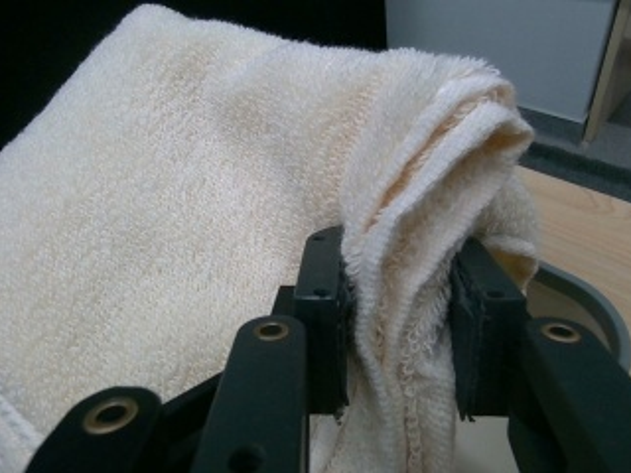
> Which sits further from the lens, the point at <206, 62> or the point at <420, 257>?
point at <206, 62>
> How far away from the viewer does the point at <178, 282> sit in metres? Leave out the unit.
0.118
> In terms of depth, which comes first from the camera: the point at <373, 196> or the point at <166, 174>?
point at <373, 196>
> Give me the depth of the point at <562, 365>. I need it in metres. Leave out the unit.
0.058
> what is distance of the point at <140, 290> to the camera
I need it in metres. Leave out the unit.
0.119
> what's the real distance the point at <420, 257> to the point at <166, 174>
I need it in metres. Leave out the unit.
0.083
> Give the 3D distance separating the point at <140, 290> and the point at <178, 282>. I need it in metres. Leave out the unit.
0.011
